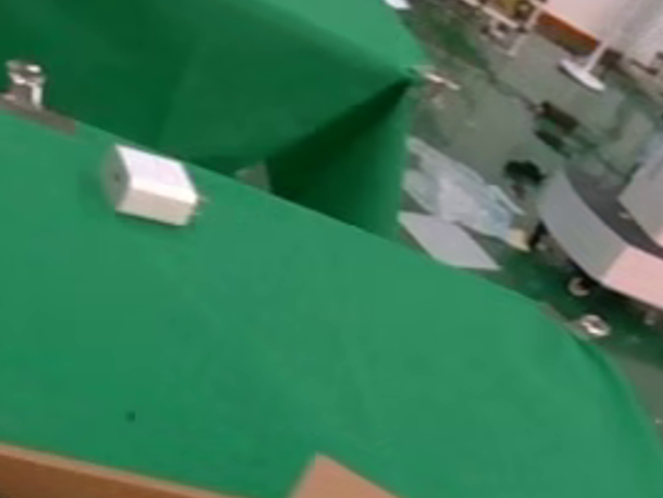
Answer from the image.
Q: is the point at (474, 103) closer than 3 m to the camera
A: no
Q: In this picture, how far from the camera is the point at (499, 53)? Round it. Answer in a sentence.
A: The point at (499, 53) sits about 5.7 m away.
Q: How far into the scene is the point at (33, 201), counting from the camera? Round it. Answer in a sentence.
A: I'd say 0.6 m.
Q: Between the point at (33, 201) and the point at (586, 71), how far is it? Round it. Tell me briefly.
A: Around 6.0 m, point to point.
